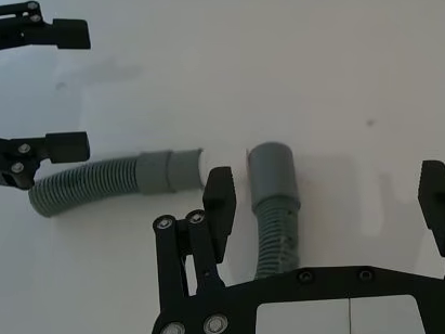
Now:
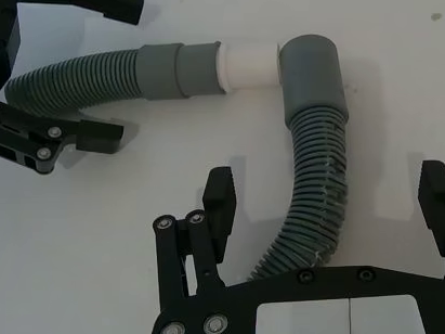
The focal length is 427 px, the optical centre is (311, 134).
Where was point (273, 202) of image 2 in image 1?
hidden
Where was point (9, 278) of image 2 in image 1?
out of view
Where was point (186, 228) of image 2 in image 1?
on the gripper
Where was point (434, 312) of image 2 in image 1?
on the gripper
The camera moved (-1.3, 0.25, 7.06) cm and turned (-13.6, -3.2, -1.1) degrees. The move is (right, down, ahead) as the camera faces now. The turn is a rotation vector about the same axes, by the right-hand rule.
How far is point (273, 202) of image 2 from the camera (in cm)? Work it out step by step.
In image 1: hidden, so can't triangulate
Depth: about 18.8 cm
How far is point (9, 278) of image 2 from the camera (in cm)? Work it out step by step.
In image 1: out of view, so can't triangulate
Depth: about 19.5 cm
